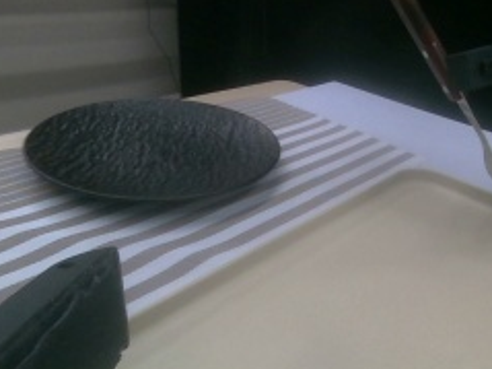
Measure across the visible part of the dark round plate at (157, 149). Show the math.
Actual span ≈ 20.2 cm
Edges: (25, 149), (278, 149)
Span in pixels = 278 − 25 = 253 px
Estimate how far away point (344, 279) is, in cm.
28.7
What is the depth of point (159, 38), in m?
1.634
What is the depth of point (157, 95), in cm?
173.5
